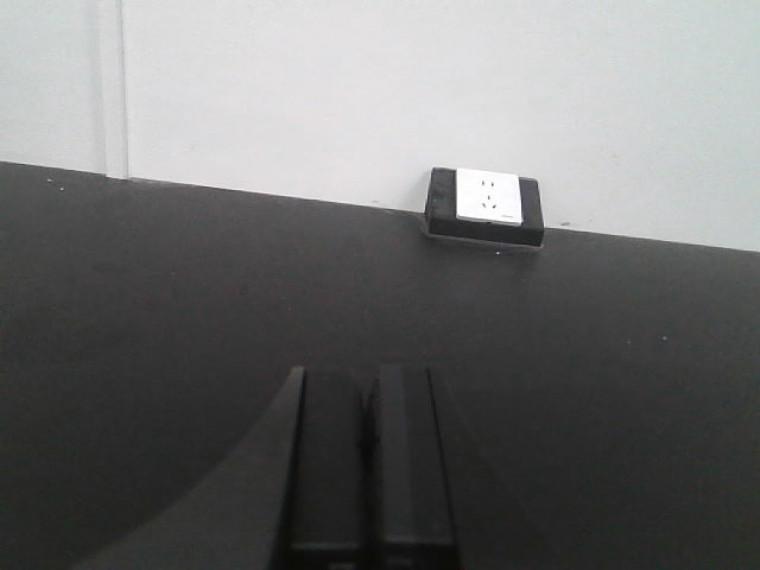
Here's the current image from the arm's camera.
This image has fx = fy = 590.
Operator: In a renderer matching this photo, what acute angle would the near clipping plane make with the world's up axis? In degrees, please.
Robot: 25
